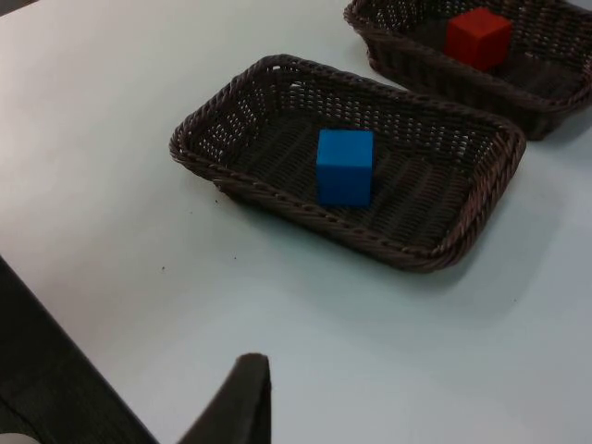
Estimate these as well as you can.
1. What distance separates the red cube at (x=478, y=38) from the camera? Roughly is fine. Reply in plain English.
Somewhere near 604 millimeters.
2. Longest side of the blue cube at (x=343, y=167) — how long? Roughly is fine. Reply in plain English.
Around 69 millimeters, longest side.
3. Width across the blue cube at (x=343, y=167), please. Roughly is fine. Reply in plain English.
Somewhere near 49 millimeters.
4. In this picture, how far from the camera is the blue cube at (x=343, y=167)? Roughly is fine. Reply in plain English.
491 millimeters from the camera.
